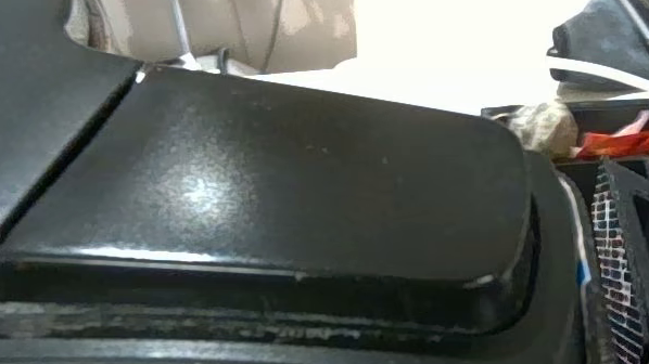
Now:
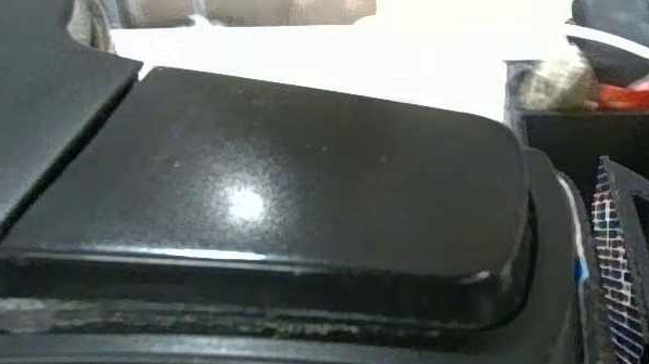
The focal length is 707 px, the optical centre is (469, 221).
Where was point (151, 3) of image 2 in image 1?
[138, 42]
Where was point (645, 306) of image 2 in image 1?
on the gripper
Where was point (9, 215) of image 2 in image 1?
on the gripper
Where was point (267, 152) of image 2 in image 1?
on the gripper
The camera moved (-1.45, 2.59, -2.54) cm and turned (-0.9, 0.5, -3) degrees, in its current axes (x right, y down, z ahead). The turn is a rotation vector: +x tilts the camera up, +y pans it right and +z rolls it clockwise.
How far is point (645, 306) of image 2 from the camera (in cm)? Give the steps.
Match in image 1: it moves with the camera, so can't triangulate
Depth by eye ~ 8.5 cm
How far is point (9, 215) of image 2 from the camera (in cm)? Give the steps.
Match in image 1: it moves with the camera, so can't triangulate
Depth by eye ~ 5.5 cm
